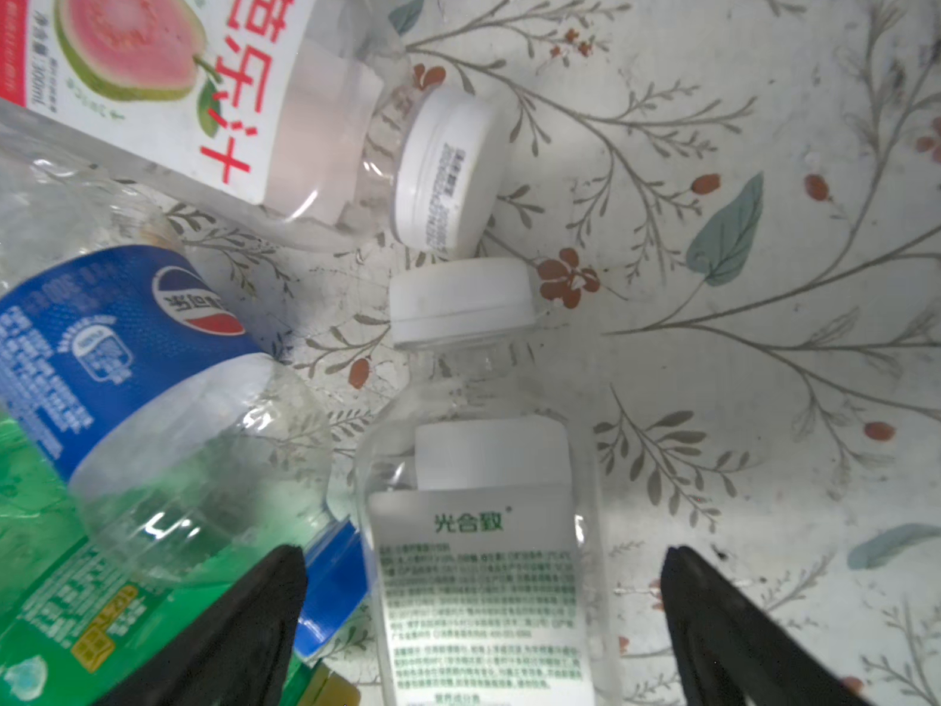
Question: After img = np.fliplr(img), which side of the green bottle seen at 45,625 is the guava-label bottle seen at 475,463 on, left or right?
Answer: left

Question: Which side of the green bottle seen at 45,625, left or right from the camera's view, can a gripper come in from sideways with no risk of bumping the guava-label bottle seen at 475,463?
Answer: left

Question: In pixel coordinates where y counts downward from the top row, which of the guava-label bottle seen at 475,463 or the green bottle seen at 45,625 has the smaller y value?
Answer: the guava-label bottle

